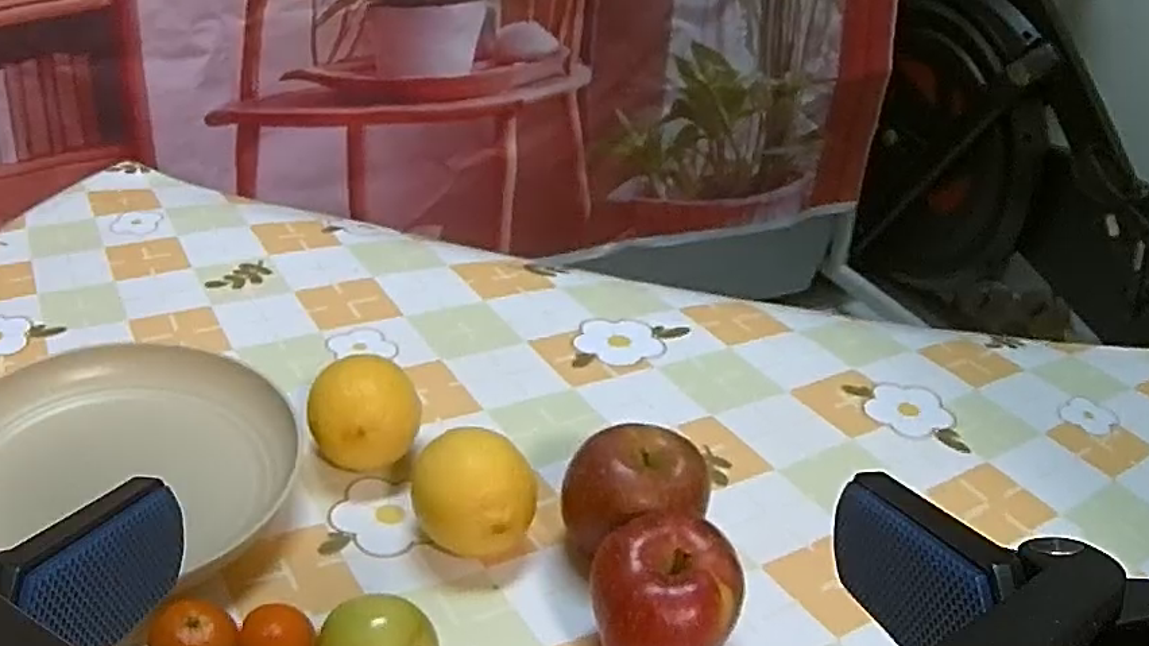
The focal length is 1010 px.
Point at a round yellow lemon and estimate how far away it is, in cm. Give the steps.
Location: (475, 494)
Opposite edges: (474, 428), (474, 557)
Apparent size = 557 - 428 = 129 px
True size ~ 5.7 cm
Distance from the camera = focal length * true size / apparent size = 1010 * 5.7 / 129 = 44.6 cm
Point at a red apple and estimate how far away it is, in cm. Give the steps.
Location: (662, 573)
Opposite edges: (593, 612), (743, 582)
Apparent size = sqrt((743 - 593)**2 + (612 - 582)**2) = 153 px
True size ~ 5.9 cm
Distance from the camera = focal length * true size / apparent size = 1010 * 5.9 / 153 = 38.9 cm
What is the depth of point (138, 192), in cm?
78.5
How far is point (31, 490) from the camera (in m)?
0.45
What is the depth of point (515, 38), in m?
1.16
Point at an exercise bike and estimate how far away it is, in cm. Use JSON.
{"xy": [999, 147], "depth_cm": 134.6}
